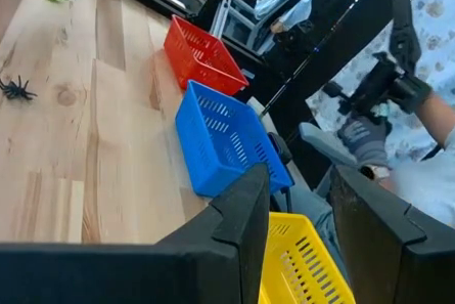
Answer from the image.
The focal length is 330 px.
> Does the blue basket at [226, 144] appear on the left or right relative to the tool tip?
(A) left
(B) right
(A) left
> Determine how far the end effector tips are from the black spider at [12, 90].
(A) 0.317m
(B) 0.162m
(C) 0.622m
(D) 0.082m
(A) 0.317m
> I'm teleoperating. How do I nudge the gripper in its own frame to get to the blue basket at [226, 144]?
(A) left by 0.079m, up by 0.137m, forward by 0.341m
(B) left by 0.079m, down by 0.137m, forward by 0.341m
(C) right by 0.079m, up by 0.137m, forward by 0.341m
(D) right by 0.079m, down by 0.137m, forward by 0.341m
(B) left by 0.079m, down by 0.137m, forward by 0.341m
